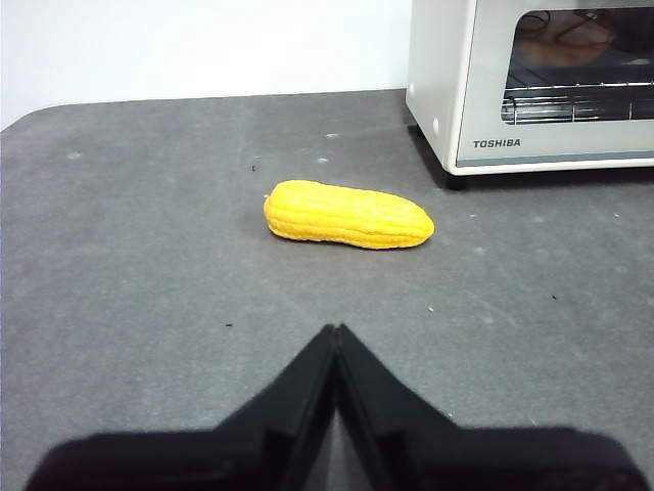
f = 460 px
Any idea how wide the yellow corn cob at pixel (x=302, y=210) is, in inches? Number only.
1.7
What's the depth to the yellow corn cob at pixel (x=302, y=210), in inches? Number only.
14.0
Check the length of the yellow corn cob at pixel (x=302, y=210). Use inches. Number only.
5.3
